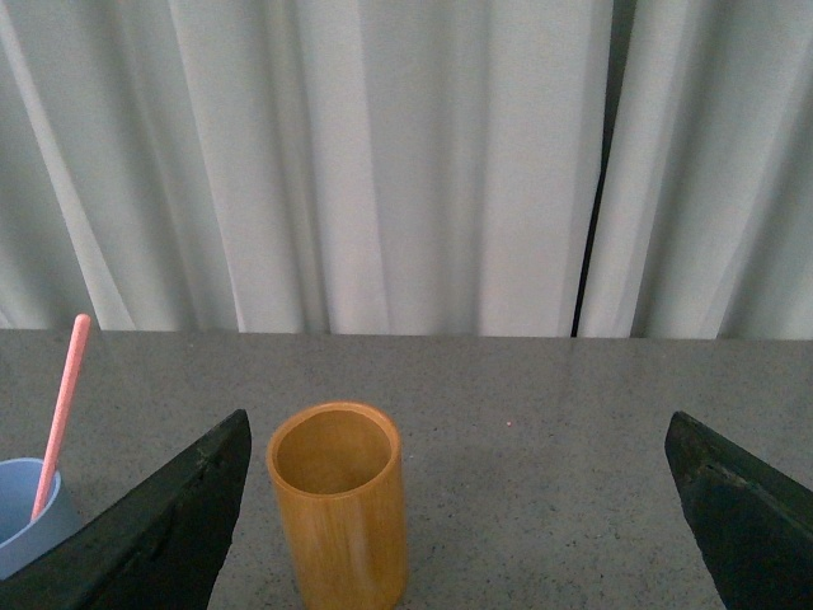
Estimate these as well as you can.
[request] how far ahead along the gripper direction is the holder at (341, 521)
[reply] 10.9 centimeters.
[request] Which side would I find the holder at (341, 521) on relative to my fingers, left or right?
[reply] Left.
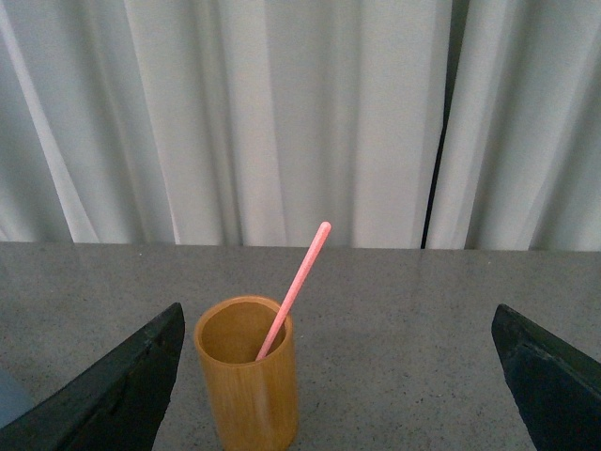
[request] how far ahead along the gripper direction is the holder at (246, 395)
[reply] 11.0 centimeters.
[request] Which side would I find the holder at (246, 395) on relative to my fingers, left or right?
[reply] Left.
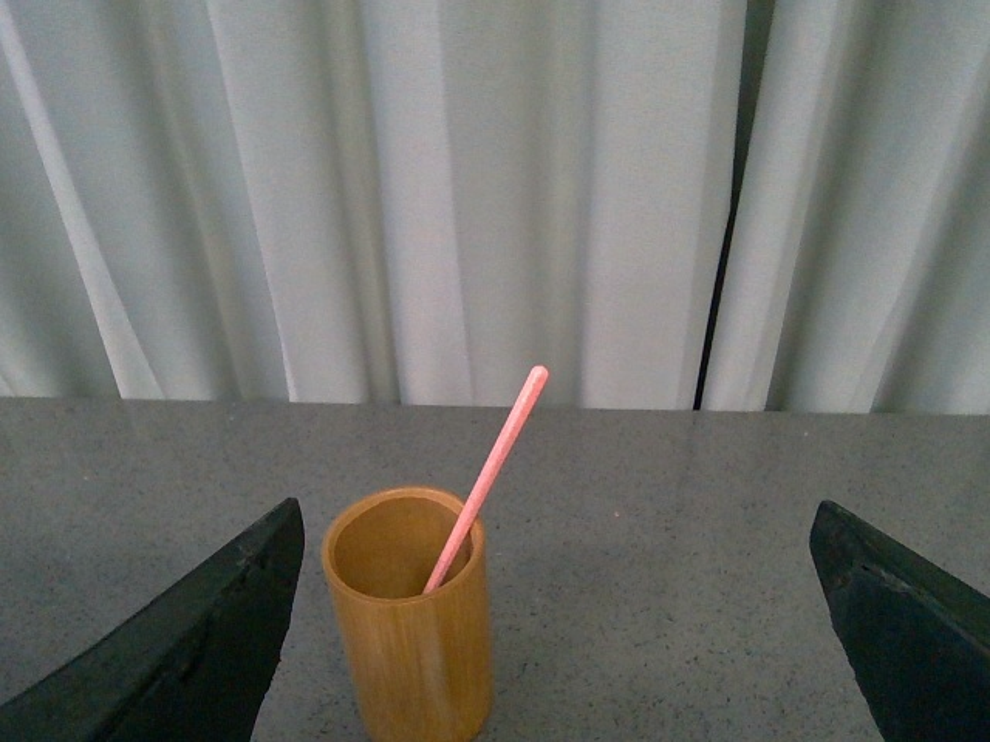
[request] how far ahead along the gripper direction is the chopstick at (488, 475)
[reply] 16.6 centimeters.
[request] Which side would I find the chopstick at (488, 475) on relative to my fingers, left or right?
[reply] Left.
